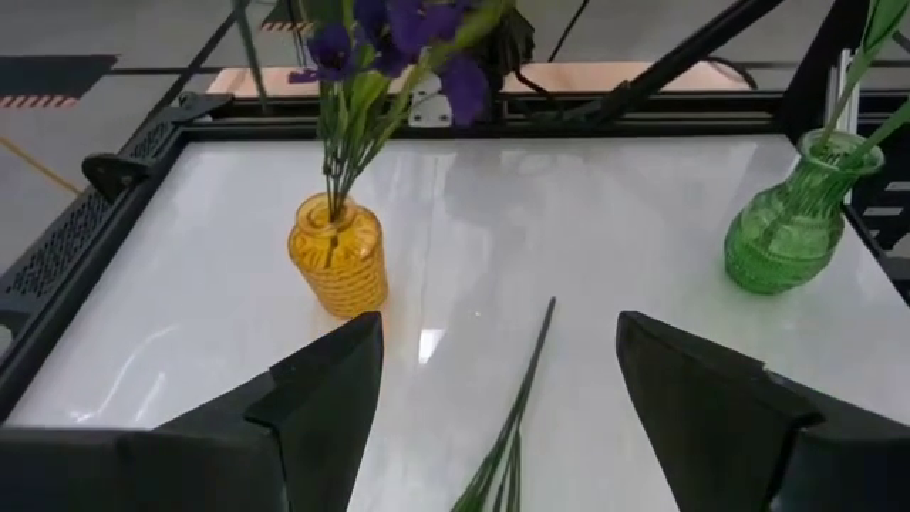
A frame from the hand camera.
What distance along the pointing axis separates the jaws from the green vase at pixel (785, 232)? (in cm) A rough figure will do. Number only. 24
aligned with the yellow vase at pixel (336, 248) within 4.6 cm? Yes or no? No
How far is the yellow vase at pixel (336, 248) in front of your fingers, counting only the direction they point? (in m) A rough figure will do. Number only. 0.22
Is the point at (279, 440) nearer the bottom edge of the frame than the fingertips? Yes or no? Yes
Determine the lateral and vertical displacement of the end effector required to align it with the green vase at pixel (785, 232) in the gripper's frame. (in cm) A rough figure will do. right by 24, down by 4
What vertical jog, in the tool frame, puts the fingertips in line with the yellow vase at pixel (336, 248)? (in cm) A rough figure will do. down by 5
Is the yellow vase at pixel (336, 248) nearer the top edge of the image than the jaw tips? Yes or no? Yes
